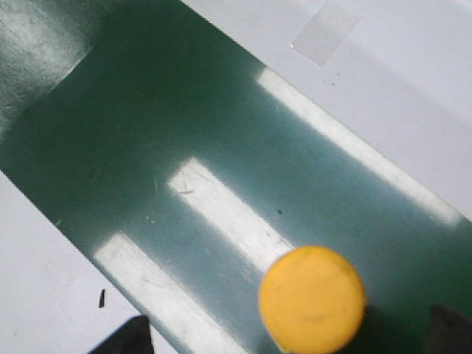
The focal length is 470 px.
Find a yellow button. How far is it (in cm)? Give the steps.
Position in the image: (311, 291)
Edges: (288, 253), (336, 350)
Size in pixels = √((336 - 288)² + (350 - 253)²) = 108 px
Actual size ≈ 3.7 cm
Distance from the camera = focal length × actual size / size in pixels = 470 × 3.7 / 108 = 16.1 cm
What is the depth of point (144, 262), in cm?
24.7
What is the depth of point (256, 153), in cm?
25.4
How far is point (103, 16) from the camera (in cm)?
28.6
